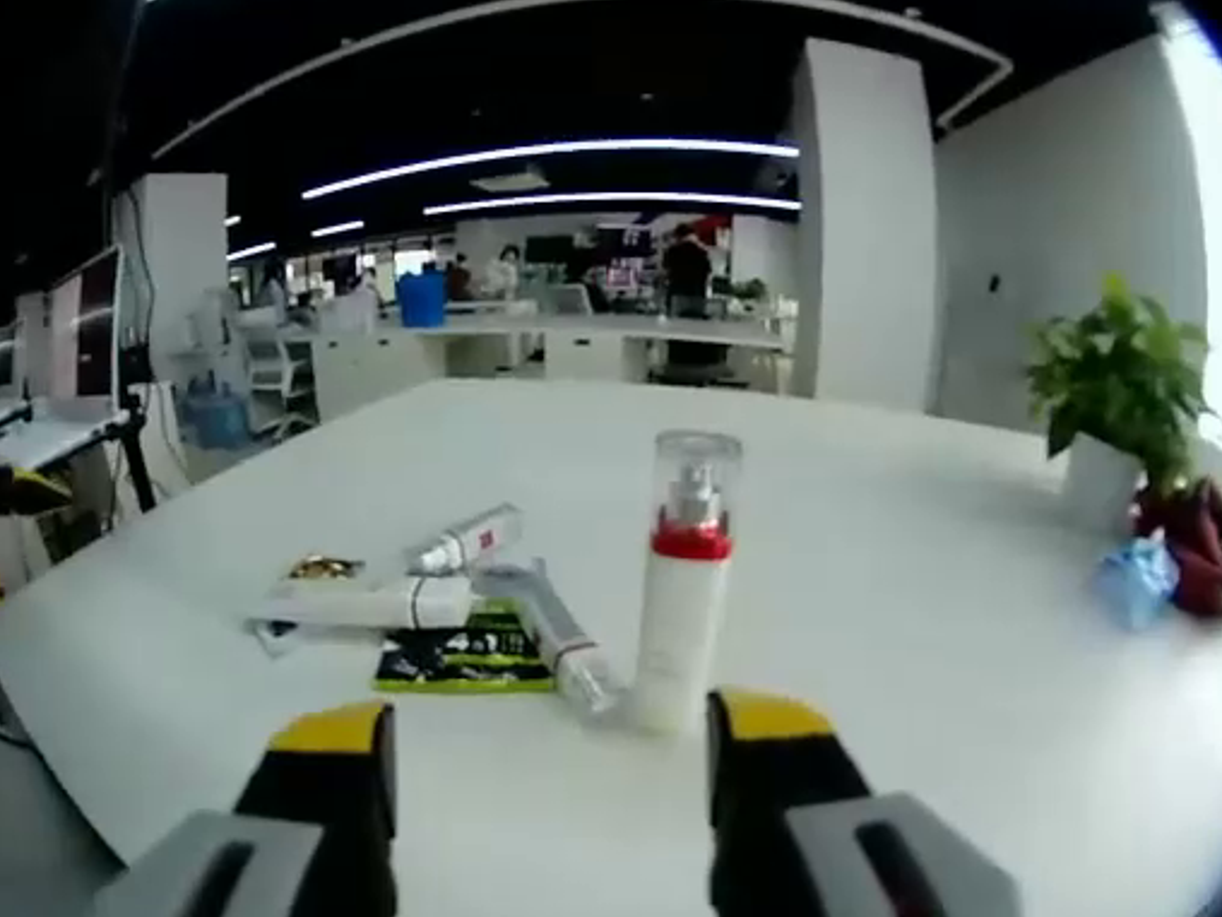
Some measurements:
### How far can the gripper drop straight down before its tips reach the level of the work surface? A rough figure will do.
0.13 metres

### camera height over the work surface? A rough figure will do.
0.23 metres

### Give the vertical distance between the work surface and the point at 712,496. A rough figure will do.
0.15 metres

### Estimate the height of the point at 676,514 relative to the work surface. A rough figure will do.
0.14 metres

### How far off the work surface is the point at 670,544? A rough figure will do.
0.12 metres

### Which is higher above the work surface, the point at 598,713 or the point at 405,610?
the point at 405,610

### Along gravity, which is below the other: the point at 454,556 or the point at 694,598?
the point at 454,556

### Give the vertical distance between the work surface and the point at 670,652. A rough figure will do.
0.07 metres

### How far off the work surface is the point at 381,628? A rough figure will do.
0.00 metres

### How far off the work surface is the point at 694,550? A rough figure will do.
0.12 metres

